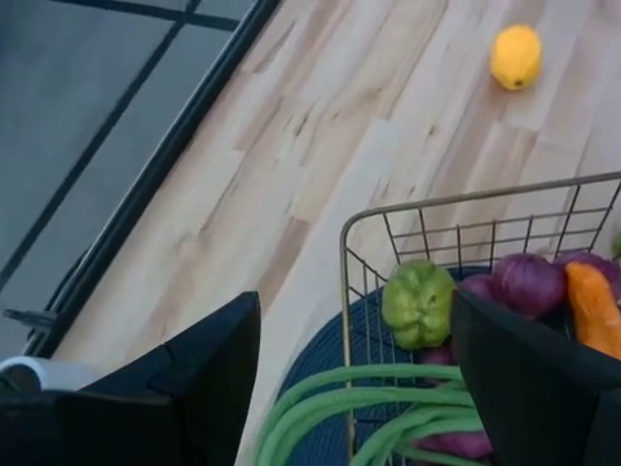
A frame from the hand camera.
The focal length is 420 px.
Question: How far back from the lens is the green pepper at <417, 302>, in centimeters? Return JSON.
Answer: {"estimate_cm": 29}

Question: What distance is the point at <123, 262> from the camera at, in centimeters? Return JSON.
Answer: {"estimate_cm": 52}

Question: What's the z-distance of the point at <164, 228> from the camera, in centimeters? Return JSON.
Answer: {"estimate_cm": 52}

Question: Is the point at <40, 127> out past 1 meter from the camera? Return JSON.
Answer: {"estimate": true}

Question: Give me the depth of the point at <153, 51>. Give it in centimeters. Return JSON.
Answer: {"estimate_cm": 212}

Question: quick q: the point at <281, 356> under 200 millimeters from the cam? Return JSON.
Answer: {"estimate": false}

